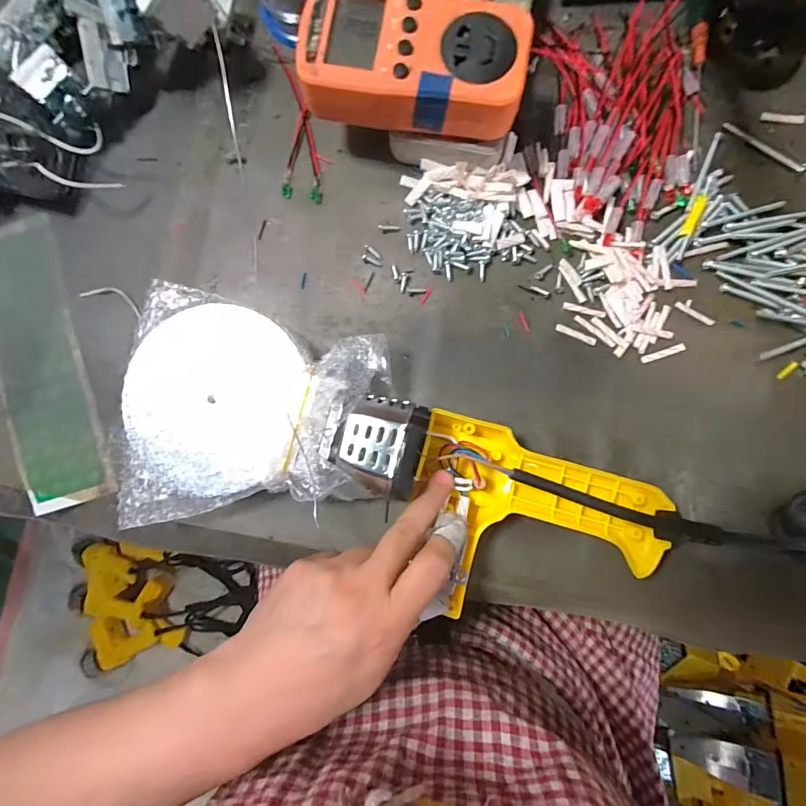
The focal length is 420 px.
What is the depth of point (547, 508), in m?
0.242
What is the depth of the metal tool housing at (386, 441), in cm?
25.5
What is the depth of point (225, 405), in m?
0.254
